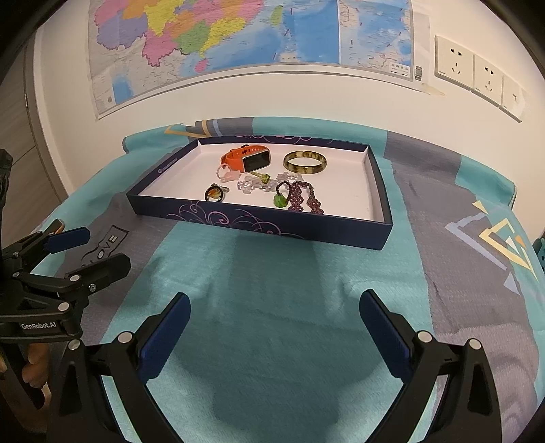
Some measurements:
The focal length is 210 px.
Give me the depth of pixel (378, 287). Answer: It's about 14.5 centimeters away.
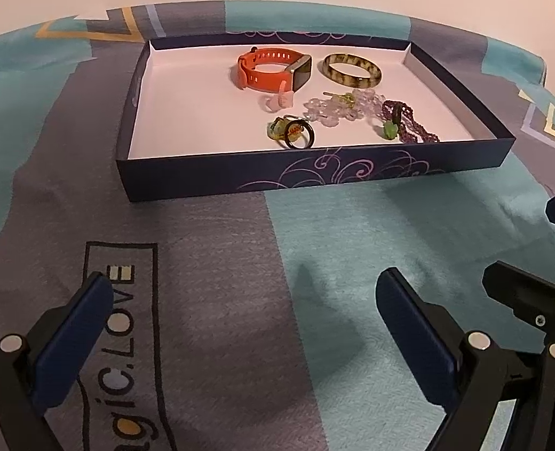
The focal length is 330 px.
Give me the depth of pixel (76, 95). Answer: It's about 23.9 centimeters away.
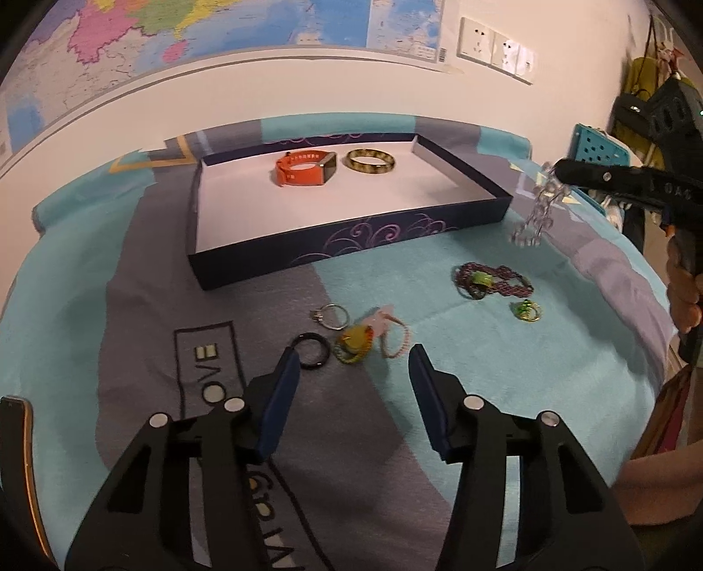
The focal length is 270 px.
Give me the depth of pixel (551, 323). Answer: It's about 16.8 centimeters away.
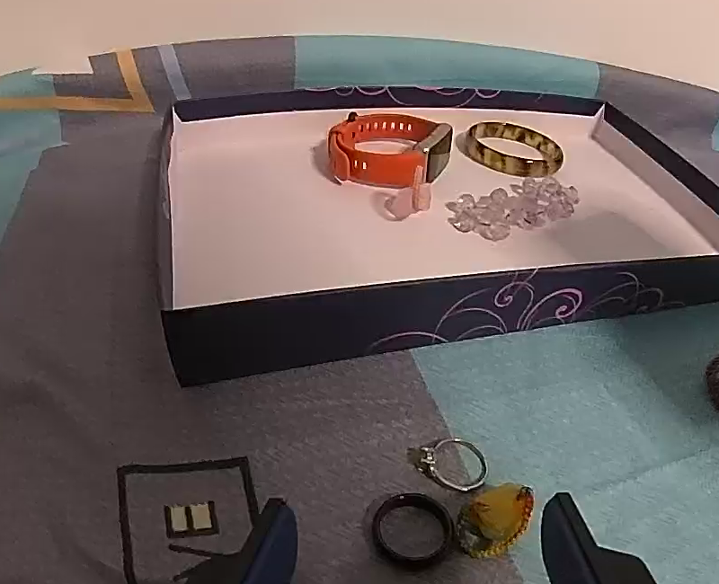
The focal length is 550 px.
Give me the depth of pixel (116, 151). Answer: It's about 30.3 centimeters away.
